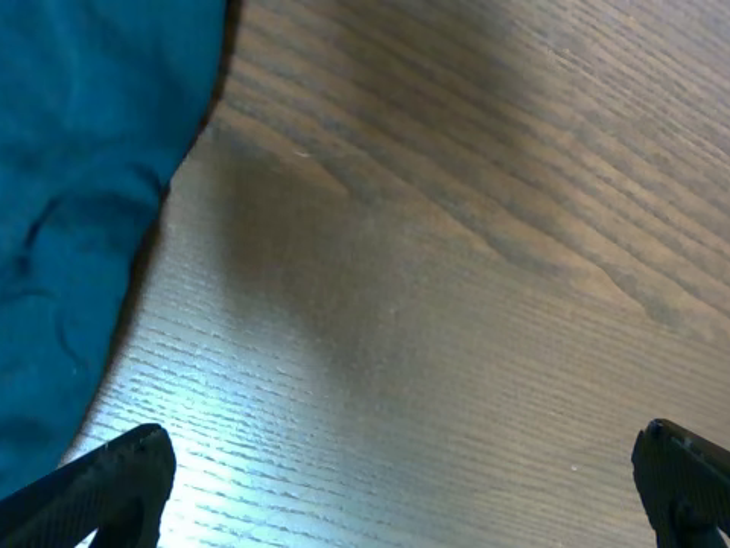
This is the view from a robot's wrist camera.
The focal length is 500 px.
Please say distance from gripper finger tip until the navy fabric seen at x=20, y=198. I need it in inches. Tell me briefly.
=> The distance from the fingertips to the navy fabric seen at x=20, y=198 is 5.7 inches.
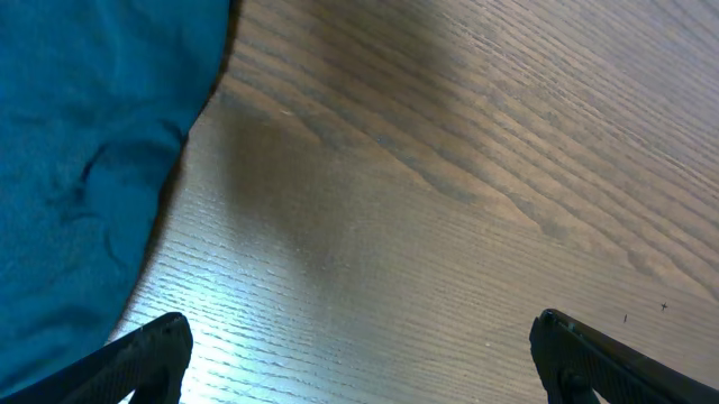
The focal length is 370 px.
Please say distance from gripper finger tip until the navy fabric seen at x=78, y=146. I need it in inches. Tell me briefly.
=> The distance from the fingertips to the navy fabric seen at x=78, y=146 is 5.7 inches.
